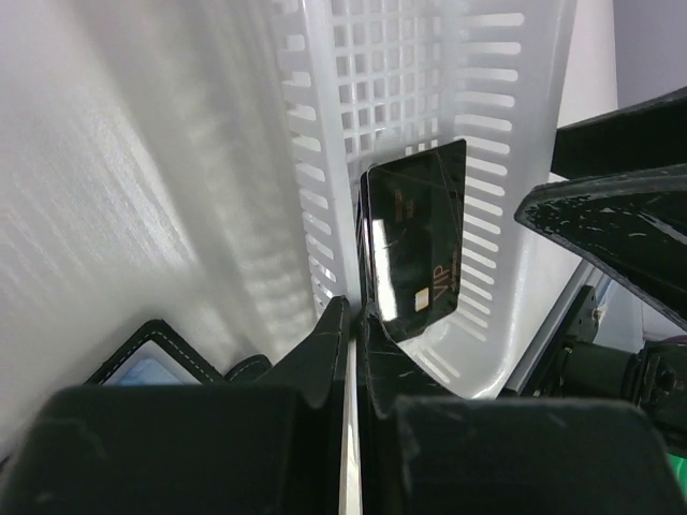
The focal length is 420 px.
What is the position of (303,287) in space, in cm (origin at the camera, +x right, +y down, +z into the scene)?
(-2.1, 1.3, 19.1)

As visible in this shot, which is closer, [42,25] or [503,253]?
[42,25]

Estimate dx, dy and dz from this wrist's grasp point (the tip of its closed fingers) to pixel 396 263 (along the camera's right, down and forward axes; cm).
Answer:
(2.0, -1.7, 3.3)

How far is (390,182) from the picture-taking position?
0.165 meters

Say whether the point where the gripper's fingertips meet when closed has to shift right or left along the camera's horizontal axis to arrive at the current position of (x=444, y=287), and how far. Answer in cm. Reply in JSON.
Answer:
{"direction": "right", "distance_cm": 4.6}

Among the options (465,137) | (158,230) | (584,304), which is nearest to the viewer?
(158,230)

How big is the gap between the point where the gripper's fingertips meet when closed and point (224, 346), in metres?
0.056

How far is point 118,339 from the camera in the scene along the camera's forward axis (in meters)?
0.139

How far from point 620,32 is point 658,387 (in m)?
0.392

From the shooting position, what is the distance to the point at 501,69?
16.6cm

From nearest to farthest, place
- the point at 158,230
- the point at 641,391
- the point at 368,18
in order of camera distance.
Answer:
1. the point at 158,230
2. the point at 368,18
3. the point at 641,391

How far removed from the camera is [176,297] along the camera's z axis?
15.1 cm

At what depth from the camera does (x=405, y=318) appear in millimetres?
199

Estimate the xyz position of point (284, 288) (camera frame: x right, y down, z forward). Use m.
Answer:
(-0.028, 0.013, 0.184)

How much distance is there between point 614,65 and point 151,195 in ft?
1.693

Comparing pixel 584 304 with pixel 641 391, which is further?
pixel 584 304

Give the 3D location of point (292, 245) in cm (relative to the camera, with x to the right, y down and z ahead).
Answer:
(-2.5, -0.6, 18.4)

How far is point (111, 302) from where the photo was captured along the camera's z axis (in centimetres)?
13.6

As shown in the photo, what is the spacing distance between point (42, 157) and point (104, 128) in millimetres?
19

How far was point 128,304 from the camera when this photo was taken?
0.140 meters

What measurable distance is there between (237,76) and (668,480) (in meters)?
0.165

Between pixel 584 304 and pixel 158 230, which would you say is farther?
pixel 584 304

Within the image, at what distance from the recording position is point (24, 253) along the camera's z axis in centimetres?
11.8

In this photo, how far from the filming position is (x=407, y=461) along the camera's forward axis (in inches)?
1.23

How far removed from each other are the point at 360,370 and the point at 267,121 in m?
0.117

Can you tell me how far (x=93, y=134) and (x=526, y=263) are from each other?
179 millimetres

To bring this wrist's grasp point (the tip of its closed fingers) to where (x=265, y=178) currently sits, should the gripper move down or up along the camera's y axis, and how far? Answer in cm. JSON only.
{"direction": "up", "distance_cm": 5.1}
